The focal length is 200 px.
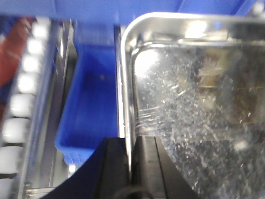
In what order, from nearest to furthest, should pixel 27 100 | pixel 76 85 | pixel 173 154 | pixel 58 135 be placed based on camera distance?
pixel 173 154 < pixel 27 100 < pixel 58 135 < pixel 76 85

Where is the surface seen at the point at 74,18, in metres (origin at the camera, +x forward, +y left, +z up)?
(0.333, 0.086, 0.115)

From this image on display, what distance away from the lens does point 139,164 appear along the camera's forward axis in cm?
8.9

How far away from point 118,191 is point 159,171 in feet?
0.062

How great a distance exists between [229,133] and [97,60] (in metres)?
0.727

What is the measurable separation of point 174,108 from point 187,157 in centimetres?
4.4

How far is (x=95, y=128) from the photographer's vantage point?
0.802 m

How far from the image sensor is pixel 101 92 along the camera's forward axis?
2.911 ft

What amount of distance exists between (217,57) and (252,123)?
0.247 ft

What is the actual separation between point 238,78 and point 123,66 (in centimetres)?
12.6

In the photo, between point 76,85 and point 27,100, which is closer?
point 27,100

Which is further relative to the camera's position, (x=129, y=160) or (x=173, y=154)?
(x=173, y=154)

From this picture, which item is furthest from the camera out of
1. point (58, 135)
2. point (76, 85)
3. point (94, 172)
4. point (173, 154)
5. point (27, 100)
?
point (76, 85)

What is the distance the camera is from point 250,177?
18.2 centimetres

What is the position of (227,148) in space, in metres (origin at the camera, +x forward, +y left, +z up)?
(0.186, -0.090, -0.053)

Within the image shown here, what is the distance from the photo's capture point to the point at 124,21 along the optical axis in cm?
34.1

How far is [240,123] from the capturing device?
20.2 cm

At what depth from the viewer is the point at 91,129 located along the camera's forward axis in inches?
31.43

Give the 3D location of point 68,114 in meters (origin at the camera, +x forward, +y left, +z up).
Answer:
(0.626, 0.182, -0.076)

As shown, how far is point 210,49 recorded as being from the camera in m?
0.223

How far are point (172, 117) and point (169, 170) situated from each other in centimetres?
10.7

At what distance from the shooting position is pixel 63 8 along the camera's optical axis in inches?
12.57

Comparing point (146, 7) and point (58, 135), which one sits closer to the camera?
point (146, 7)
